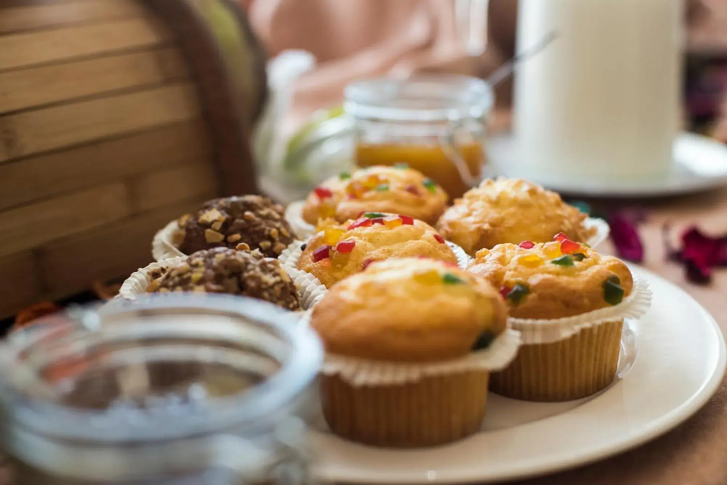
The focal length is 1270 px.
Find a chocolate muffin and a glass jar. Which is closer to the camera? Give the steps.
Chocolate muffin: pixel (231, 277), depth ≈ 50.1 cm
Glass jar: pixel (422, 125), depth ≈ 74.0 cm
Comparison: 50.1 < 74.0
Closer to the camera: chocolate muffin
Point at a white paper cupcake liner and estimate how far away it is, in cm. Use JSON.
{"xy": [421, 371], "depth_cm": 45.6}
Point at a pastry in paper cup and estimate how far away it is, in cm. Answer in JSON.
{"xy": [409, 352], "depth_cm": 45.6}
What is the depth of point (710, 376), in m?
0.511
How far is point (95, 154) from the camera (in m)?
0.624
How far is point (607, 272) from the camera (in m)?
0.519
